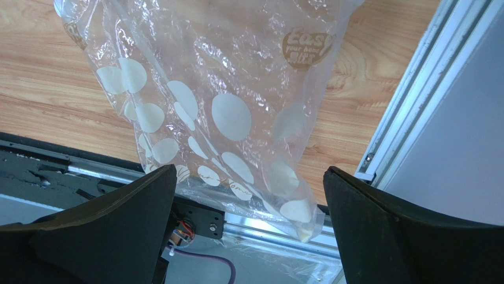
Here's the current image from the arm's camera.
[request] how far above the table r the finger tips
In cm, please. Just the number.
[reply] 12.5
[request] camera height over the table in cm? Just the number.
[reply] 23.4
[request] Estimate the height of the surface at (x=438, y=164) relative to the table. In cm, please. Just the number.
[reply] 1.7
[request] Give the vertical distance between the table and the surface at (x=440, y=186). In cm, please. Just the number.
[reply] 2.9
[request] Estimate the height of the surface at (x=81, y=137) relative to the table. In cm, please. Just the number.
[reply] 0.0
